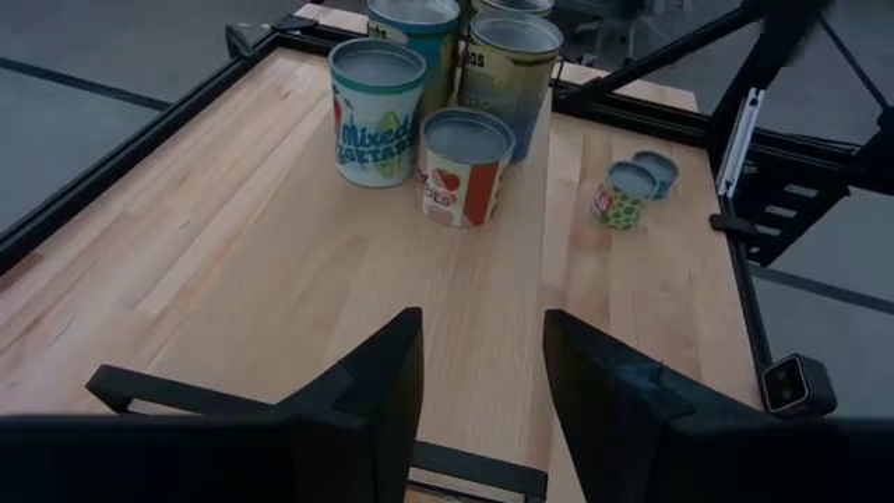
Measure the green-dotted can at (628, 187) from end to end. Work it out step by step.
Real size ≈ 8.3 cm
Endpoints: (607, 225), (640, 167)
Size in the image = √((640 - 607)² + (225 - 167)²) = 67 px
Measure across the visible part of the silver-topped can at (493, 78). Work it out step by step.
Real size ≈ 6.2 cm
Endpoints: (464, 69), (543, 94)
Size in the image = √((543 - 464)² + (94 - 69)²) = 83 px
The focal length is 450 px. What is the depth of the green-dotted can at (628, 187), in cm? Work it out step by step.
Distance = focal length · real size / size in the image = 450 · 8.3 / 67 = 55.7 cm
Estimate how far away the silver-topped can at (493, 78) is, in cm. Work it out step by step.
Distance = focal length · real size / size in the image = 450 · 6.2 / 83 = 33.6 cm
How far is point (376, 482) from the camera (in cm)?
6.1
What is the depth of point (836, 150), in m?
0.687
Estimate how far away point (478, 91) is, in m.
0.334
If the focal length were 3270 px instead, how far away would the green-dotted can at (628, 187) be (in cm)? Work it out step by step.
Distance = focal length · real size / size in the image = 3270 · 8.3 / 67 = 405.1 cm
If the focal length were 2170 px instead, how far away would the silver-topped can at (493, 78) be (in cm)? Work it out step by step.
Distance = focal length · real size / size in the image = 2170 · 6.2 / 83 = 162.1 cm
